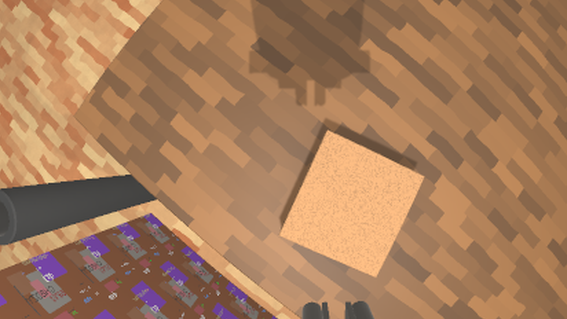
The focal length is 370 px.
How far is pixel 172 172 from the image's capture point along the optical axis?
0.459 metres

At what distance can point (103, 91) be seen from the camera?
46.4 centimetres

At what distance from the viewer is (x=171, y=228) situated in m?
1.296

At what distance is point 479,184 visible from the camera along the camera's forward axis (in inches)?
17.24

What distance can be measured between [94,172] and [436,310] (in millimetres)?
1303

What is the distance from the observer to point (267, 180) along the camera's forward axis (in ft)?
1.485

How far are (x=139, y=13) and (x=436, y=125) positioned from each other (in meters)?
1.273

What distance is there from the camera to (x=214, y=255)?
1288mm

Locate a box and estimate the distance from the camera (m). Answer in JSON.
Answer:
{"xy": [351, 204], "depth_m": 0.397}

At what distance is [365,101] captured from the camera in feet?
1.463

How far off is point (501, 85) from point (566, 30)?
0.569 ft

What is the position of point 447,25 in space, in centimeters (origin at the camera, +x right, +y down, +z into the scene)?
(21.9, -18.5, 44.0)

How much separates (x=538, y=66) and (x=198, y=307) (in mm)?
992

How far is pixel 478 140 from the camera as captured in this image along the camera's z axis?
43.8cm

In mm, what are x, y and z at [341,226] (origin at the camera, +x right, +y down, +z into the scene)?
(65, 74, 397)
